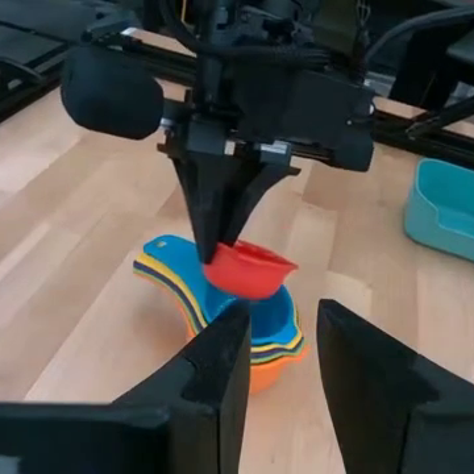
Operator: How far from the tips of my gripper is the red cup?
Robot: approximately 15.9 cm
